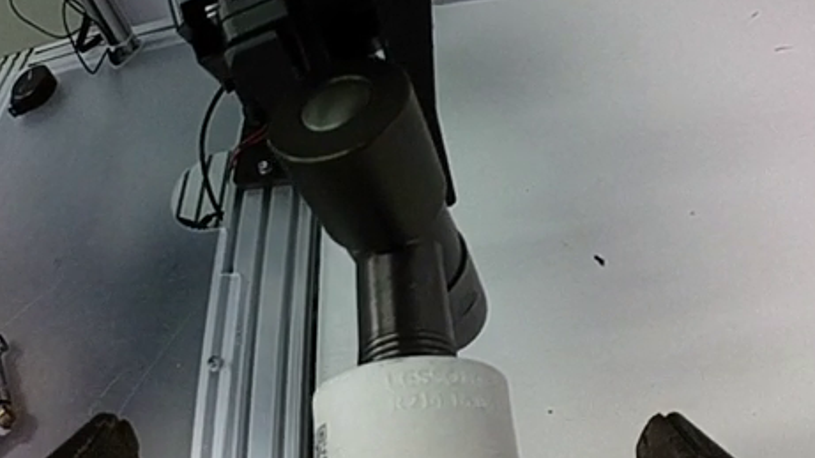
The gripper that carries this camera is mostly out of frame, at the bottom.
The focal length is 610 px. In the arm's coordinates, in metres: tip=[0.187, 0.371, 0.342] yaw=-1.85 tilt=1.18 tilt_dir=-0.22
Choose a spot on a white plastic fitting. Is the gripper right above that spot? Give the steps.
White plastic fitting: at (418, 457)
Spot straight below the gripper: (417, 453)
Error right in the image ≈ 0.002 m
Error up in the image ≈ -0.002 m
Image right, in the arm's axes = (cos(yaw), sin(yaw)) = (cos(-1.85), sin(-1.85)) = (-0.276, -0.961)
Image up, in the arm's axes = (-sin(yaw), cos(yaw)) = (0.961, -0.276)
Move = error right × image right + error up × image up = 0.002 × (-0.276, -0.961) + (-0.002) × (0.961, -0.276) = (-0.002, -0.001) m
Goal = tip + move = (0.187, 0.371) + (-0.002, -0.001) = (0.185, 0.370) m
Distance to move = √((-0.002)² + (-0.001)²) = 0.002 m
Lined up (within 0.02 m)? 0.002 < 0.02, so yes
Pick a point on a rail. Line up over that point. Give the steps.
Rail: at (250, 359)
Spot straight below the gripper: (417, 453)
Error right in the image ≈ -0.180 m
Error up in the image ≈ 0.156 m
Image right, in the arm's axes = (cos(yaw), sin(yaw)) = (cos(-1.85), sin(-1.85)) = (-0.276, -0.961)
Image up, in the arm's axes = (-sin(yaw), cos(yaw)) = (0.961, -0.276)
Move = error right × image right + error up × image up = -0.180 × (-0.276, -0.961) + 0.156 × (0.961, -0.276) = (0.200, 0.130) m
Goal = tip + move = (0.187, 0.371) + (0.200, 0.130) = (0.387, 0.501) m
Distance to move = √(0.200² + 0.130²) = 0.239 m
Lined up before the move (within 0.02 m)? 0.239 ≥ 0.02, so no
